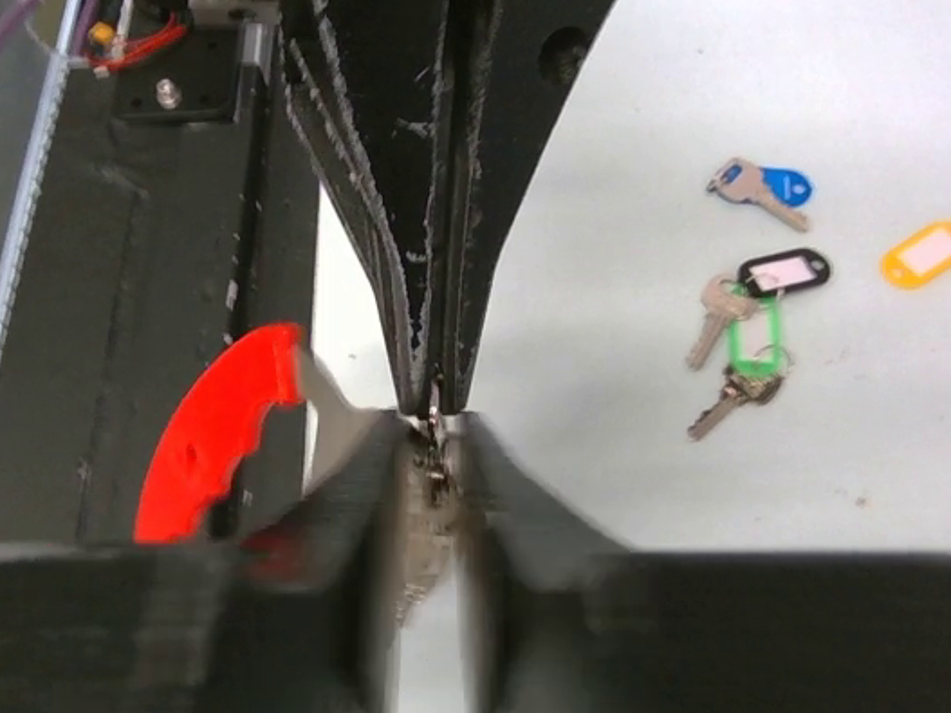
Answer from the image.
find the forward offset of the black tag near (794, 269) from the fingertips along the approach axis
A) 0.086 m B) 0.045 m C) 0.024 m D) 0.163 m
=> D
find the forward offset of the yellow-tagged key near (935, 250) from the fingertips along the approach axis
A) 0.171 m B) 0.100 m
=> A
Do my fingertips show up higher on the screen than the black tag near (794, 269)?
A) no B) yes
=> A
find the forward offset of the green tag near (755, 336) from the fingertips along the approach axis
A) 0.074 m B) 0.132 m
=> B
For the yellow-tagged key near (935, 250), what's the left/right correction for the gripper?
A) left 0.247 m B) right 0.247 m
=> B
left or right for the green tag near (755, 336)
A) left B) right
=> B
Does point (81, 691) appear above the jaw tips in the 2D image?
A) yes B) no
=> B
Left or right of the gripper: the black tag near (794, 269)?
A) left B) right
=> B
